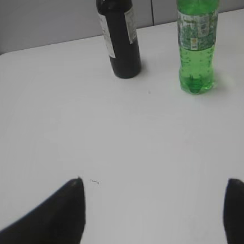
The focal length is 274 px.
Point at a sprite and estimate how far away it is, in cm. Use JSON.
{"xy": [196, 50], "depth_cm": 42.3}
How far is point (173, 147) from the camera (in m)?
0.422
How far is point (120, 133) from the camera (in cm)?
45.3
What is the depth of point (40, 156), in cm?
43.3
